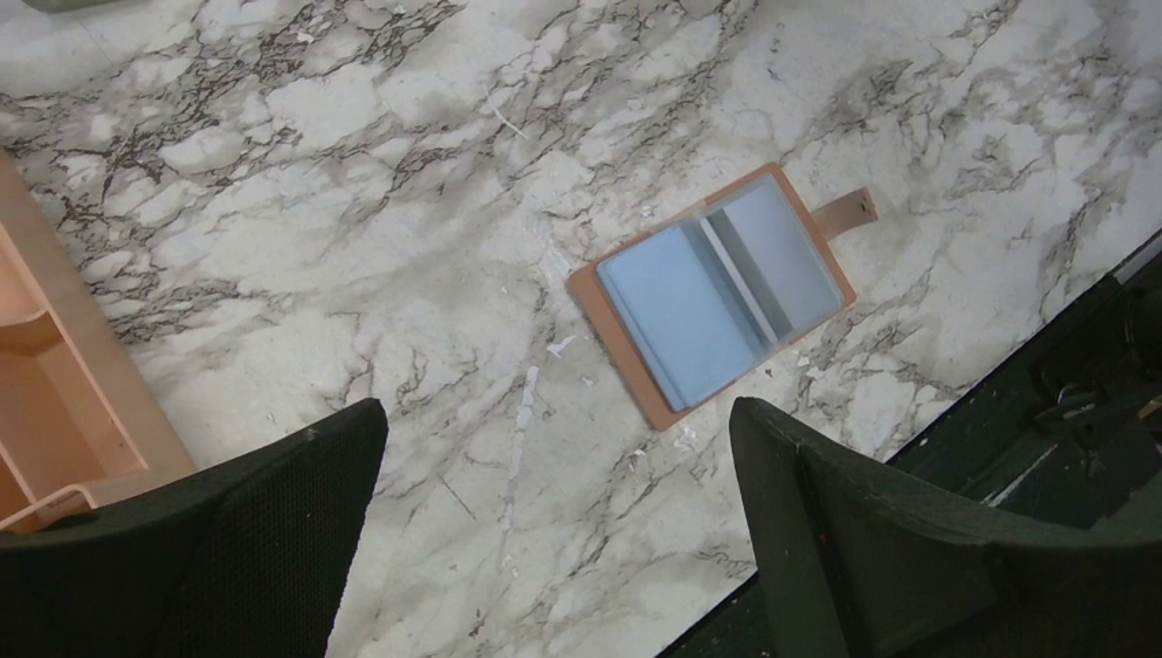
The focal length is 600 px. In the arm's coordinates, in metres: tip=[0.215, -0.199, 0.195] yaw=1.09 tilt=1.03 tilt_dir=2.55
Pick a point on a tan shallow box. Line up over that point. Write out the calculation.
Tan shallow box: pixel (91, 444)
Going straight down, the gripper lands at: (504, 416)
Error right in the picture ≈ -0.193 m
Error up in the picture ≈ -0.014 m
Picture right, in the arm's axes = (cos(yaw), sin(yaw)) = (cos(1.09), sin(1.09)) = (0.462, 0.887)
Picture up, in the arm's axes = (-sin(yaw), cos(yaw)) = (-0.887, 0.462)
Move = error right * picture right + error up * picture up = -0.193 * (0.462, 0.887) + (-0.014) * (-0.887, 0.462) = (-0.077, -0.178) m
Goal = tip + move = (0.215, -0.199) + (-0.077, -0.178) = (0.138, -0.377) m
Distance to move = sqrt((-0.077)^2 + (-0.178)^2) = 0.194 m
Lined up already (within 0.02 m)? 0.194 >= 0.02, so no
